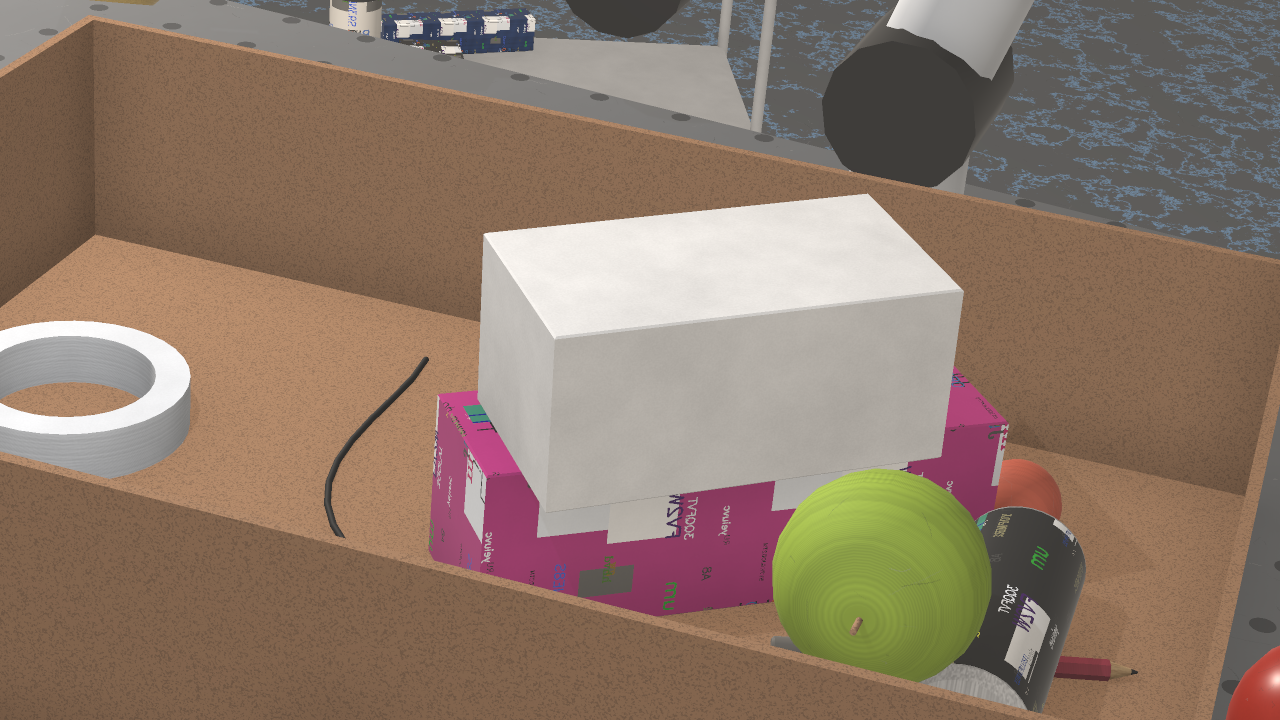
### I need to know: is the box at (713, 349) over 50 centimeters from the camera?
Yes.

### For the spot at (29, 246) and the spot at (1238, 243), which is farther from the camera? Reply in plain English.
The spot at (1238, 243).

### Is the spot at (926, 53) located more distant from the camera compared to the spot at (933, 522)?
Yes.

